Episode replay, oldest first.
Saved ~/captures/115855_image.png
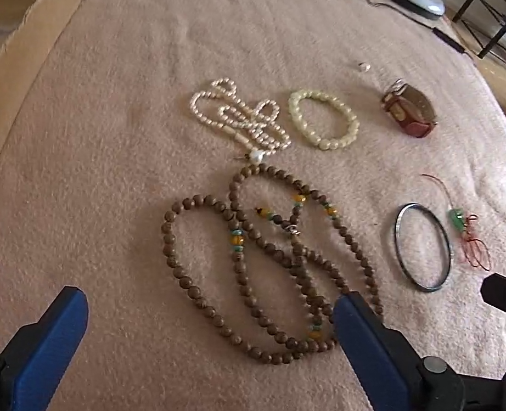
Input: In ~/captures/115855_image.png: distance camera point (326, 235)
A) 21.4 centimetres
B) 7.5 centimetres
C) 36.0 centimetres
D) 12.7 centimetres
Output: A) 21.4 centimetres
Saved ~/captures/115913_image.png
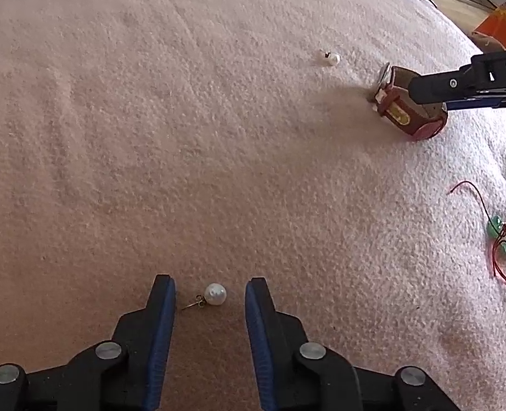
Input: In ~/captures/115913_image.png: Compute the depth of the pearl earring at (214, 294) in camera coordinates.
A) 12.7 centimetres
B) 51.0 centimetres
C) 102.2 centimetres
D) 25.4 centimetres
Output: A) 12.7 centimetres
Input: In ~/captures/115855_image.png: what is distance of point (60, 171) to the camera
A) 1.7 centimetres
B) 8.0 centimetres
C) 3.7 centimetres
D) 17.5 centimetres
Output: D) 17.5 centimetres
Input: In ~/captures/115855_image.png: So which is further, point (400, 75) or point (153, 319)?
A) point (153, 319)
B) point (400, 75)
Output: B) point (400, 75)
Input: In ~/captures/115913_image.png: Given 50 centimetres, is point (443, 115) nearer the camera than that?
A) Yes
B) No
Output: A) Yes
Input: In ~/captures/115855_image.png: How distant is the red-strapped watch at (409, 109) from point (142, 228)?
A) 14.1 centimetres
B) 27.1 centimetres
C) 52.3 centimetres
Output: B) 27.1 centimetres
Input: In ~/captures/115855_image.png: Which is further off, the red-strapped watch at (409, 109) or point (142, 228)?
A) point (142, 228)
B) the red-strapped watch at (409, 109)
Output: B) the red-strapped watch at (409, 109)
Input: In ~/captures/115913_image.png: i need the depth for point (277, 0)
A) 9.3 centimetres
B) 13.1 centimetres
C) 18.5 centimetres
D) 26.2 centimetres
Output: D) 26.2 centimetres
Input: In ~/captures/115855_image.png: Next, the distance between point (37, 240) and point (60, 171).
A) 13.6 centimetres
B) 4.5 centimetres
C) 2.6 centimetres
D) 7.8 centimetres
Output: B) 4.5 centimetres
